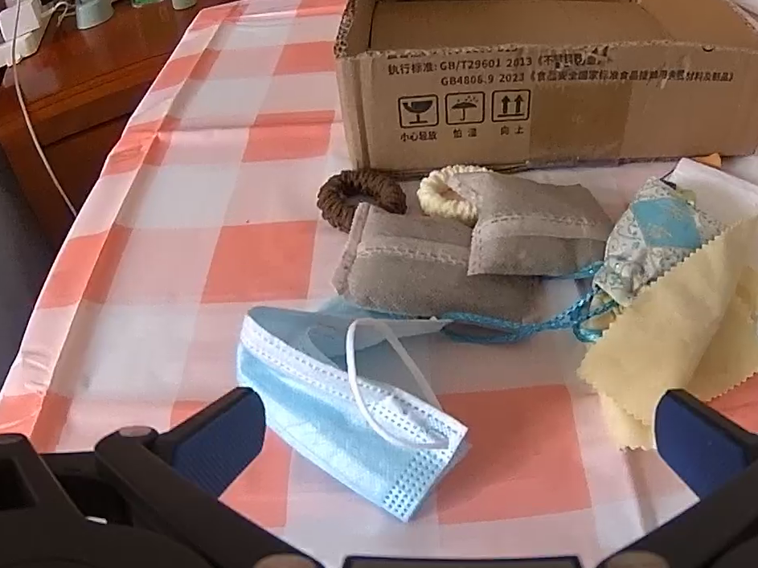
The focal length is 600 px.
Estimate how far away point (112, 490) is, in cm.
7.8
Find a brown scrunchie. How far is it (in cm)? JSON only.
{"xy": [345, 189], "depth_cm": 32.0}
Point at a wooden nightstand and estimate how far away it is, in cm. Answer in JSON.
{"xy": [86, 80], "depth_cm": 56.9}
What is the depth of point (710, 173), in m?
0.324
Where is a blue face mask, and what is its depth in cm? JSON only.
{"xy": [389, 443], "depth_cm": 19.5}
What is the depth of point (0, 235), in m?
0.519
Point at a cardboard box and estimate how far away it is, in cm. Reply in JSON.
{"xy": [492, 51], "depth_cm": 28.5}
